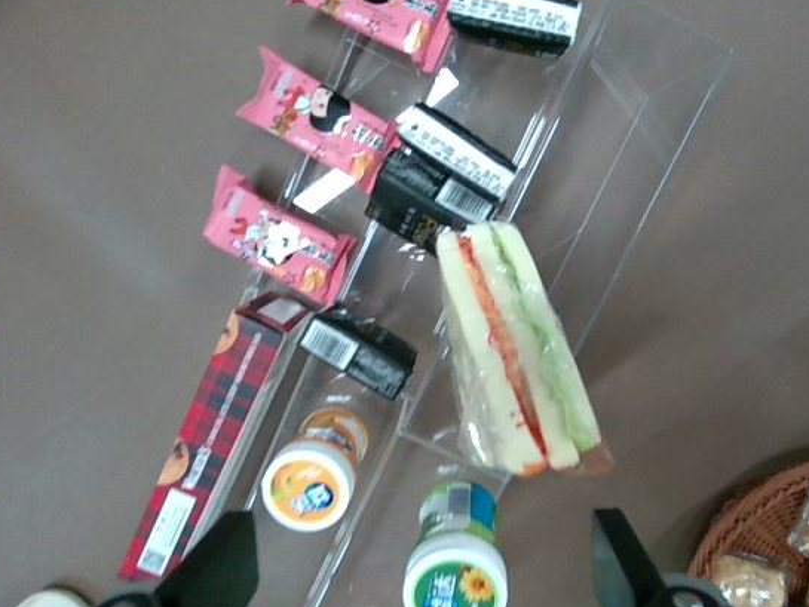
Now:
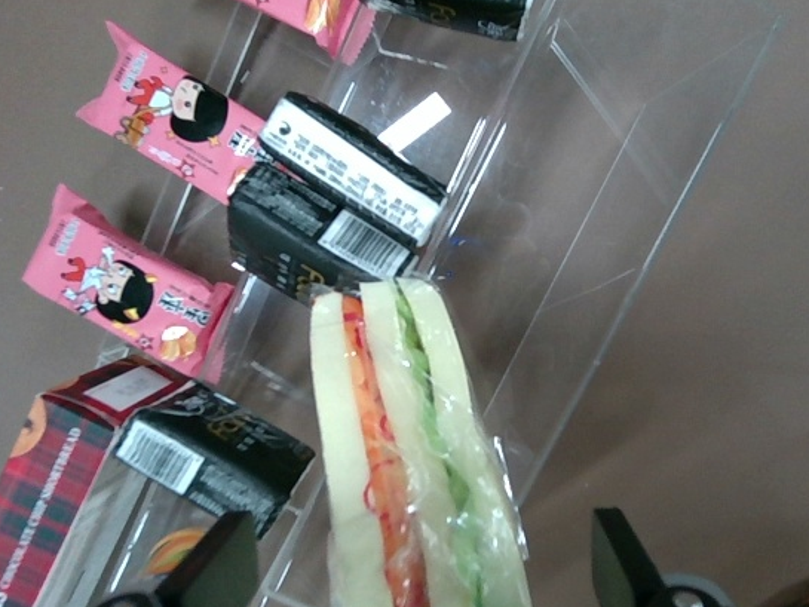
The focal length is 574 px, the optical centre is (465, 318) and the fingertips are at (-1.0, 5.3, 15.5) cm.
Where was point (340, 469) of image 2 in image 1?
[472, 328]
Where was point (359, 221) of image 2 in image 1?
[459, 186]
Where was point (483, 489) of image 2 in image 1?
[555, 336]
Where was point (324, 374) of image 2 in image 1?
[452, 278]
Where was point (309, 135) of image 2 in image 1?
[430, 130]
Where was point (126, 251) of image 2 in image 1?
[277, 212]
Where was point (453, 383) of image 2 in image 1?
[532, 281]
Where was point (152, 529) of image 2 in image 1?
[298, 410]
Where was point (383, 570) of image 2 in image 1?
[505, 374]
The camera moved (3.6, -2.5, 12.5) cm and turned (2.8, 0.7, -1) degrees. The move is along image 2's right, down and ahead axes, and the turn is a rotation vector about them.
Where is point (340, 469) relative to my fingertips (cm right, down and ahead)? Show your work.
Match in image 1: (472, 328)
Lens distortion: small
Corrected for the turn = (472, 328) rotated by (-2.8, -0.7, 1) degrees = (465, 356)
Parallax in x = 465 − 340 = 125 px
Pixels from centre = 465 − 465 = 0 px
Depth = (focal length × move right − pixels from centre × move ahead) / parallax = (574 × 3.6 − 0 × 12.5) / 125 = (2066.4 − 0) / 125 = 2066.4 / 125 = 16.5 cm
Right of the camera = (x − centre x) × depth / focal length = (340 − 465) × 16.5 / 574 = -3.6 cm
Down from the camera = (y − centre y) × depth / focal length = (469 − 318) × 16.5 / 574 = 4.3 cm
Offset = (right, down, depth) − fingertips = (-3.6, 4.3, 16.5) − (-1.0, 5.3, 15.5) = (-2.6, -1.0, 1.0) cm
Is that point where the fingertips would close? maybe
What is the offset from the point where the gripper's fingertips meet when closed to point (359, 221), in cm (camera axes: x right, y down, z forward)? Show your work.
Match in image 1: (459, 186)
Lens distortion: small
Corrected for the turn = (459, 186) rotated by (-2.8, -0.7, 1) degrees = (454, 215)
Parallax in x = 454 − 359 = 95 px
Pixels from centre = 454 − 465 = -11 px
Depth = (focal length × move right − pixels from centre × move ahead) / parallax = (574 × 3.6 − (-11) × 12.5) / 95 = (2066.4 − (-137.5)) / 95 = 2203.9 / 95 = 23.2 cm
Right of the camera = (x − centre x) × depth / focal length = (359 − 465) × 23.2 / 574 = -4.3 cm
Down from the camera = (y − centre y) × depth / focal length = (221 − 318) × 23.2 / 574 = -3.9 cm
Offset = (right, down, depth) − fingertips = (-4.3, -3.9, 23.2) − (-1.0, 5.3, 15.5) = (-3.3, -9.2, 7.7) cm
Is that point where the fingertips would close? no
